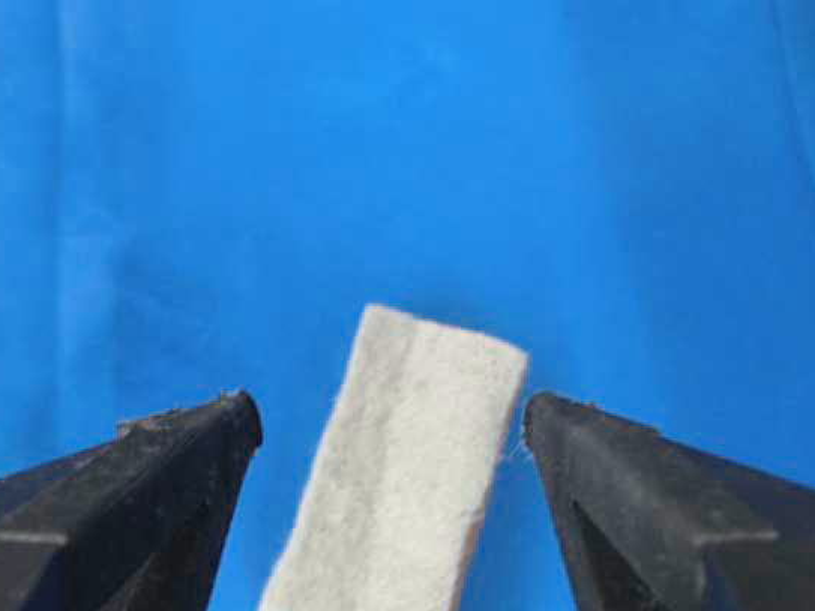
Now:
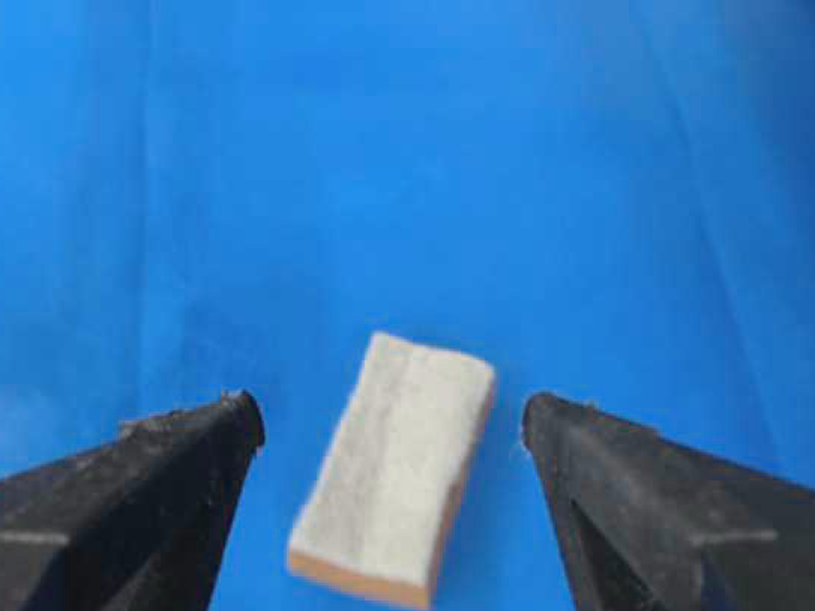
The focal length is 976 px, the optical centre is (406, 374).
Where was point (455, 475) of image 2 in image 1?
[476, 509]
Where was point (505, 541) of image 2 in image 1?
[538, 583]
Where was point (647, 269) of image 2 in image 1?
[723, 201]
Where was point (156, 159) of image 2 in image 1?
[75, 45]
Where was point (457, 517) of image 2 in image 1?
[476, 550]
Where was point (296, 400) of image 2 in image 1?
[266, 387]
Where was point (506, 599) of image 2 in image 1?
out of view
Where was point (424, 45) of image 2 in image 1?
out of view
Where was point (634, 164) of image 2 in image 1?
[705, 50]
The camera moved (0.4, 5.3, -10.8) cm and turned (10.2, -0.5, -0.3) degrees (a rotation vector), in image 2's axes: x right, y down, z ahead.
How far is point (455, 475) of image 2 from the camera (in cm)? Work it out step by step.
In image 1: (476, 509)
Lens distortion: small
Corrected for the turn = (476, 509) rotated by (-10.2, 0.5, 0.3) degrees = (487, 693)
Disparity in y = 693 - 475 = 218 px
Pixels from centre = 693 - 374 = 319 px
Depth = (focal length * move down - pixels from centre * move ahead) / disparity = (976 * 5.3 - 319 * (-10.8)) / 218 = (5172.8 - (-3445.2)) / 218 = 8618 / 218 = 39.5 cm
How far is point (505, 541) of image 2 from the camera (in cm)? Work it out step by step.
In image 1: (538, 583)
Lens distortion: small
Corrected for the turn = (538, 583) rotated by (-10.2, 0.5, 0.3) degrees = (553, 775)
Disparity in y = 775 - 541 = 234 px
Pixels from centre = 775 - 374 = 401 px
Depth = (focal length * move down - pixels from centre * move ahead) / disparity = (976 * 5.3 - 401 * (-10.8)) / 234 = (5172.8 - (-4330.8)) / 234 = 9503.6 / 234 = 40.6 cm
